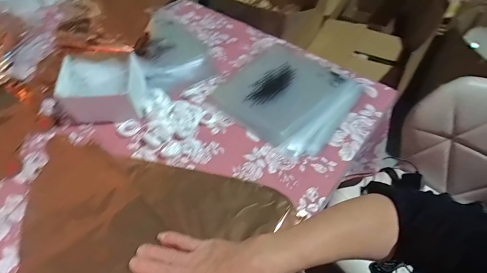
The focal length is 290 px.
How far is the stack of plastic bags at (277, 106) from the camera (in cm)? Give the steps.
Opposite edges: (230, 75), (327, 143)
Real size ~ 23.1 cm
Size in the image = sqrt((327 - 230)**2 + (143 - 75)**2) = 118 px
Distance = focal length * real size / size in the image = 290 * 23.1 / 118 = 56.8 cm
